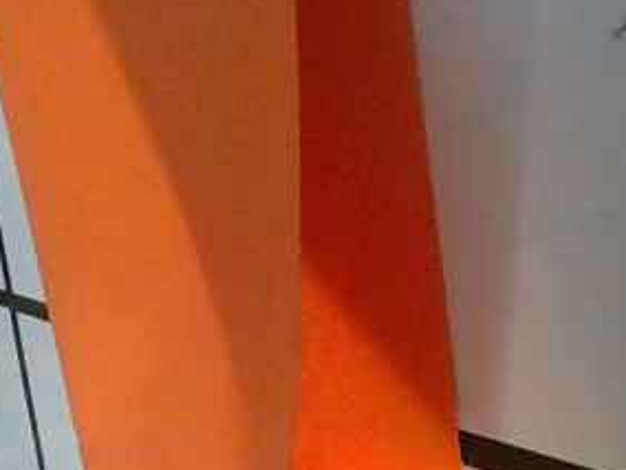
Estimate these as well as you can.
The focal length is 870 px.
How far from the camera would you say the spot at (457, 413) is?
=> 92 mm.
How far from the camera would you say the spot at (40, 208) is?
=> 159 mm.
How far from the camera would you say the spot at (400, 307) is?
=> 93 mm.
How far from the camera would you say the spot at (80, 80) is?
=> 136 mm.
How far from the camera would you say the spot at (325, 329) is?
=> 98 mm.
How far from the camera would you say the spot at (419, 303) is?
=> 92 mm.
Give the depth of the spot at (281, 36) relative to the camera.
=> 97 mm.
